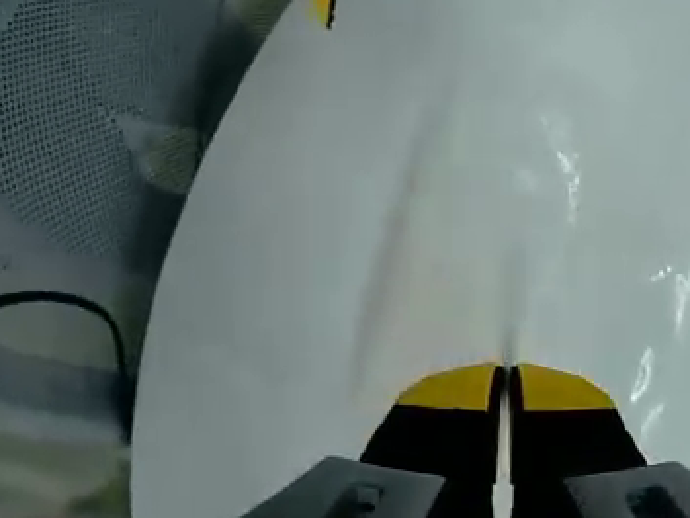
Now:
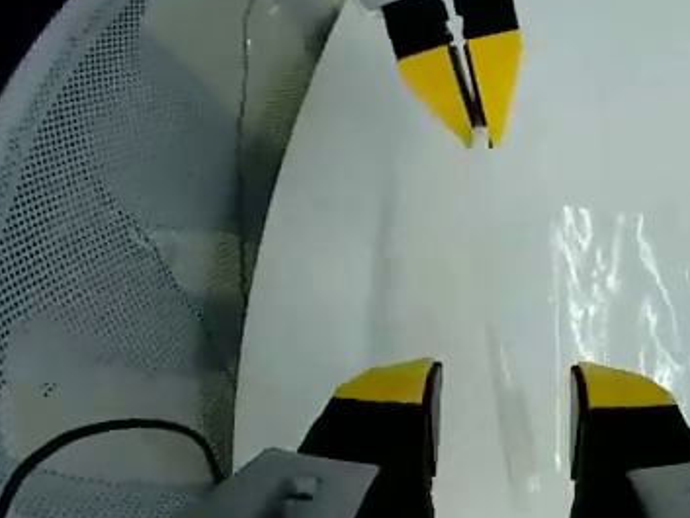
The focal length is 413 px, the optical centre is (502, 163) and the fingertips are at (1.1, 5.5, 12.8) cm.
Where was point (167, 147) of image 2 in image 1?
[142, 30]
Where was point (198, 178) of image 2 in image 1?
[170, 69]
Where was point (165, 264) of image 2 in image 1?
[117, 149]
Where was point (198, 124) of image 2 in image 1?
[177, 11]
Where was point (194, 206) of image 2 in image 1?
[158, 94]
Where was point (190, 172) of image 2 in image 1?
[160, 60]
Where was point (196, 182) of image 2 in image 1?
[167, 72]
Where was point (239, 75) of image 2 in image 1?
out of view
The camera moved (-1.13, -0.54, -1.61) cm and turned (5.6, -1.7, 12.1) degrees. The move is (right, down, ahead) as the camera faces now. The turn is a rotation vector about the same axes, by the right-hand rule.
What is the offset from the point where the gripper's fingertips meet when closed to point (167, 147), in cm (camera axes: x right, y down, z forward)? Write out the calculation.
Same point in image 1: (142, 30)
Lens distortion: too large to triangulate
Depth by eye ≈ 18.2 cm
Right of the camera ≈ -19.6 cm
Down from the camera ≈ -0.9 cm
From the fingertips = (right, down, depth) − fingertips = (-19.6, -0.9, 18.2) − (1.1, 5.5, 12.8) = (-20.7, -6.4, 5.4) cm
Would the fingertips close on that exact spot? no
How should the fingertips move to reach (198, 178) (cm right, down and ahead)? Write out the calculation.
Same point in image 1: (170, 69)
Lens distortion: too large to triangulate
Depth by eye ≈ 20.4 cm
Right of the camera ≈ -18.8 cm
Down from the camera ≈ 1.0 cm
From the fingertips = (right, down, depth) − fingertips = (-18.8, 1.0, 20.4) − (1.1, 5.5, 12.8) = (-19.9, -4.5, 7.6) cm
Would the fingertips close on that exact spot? no
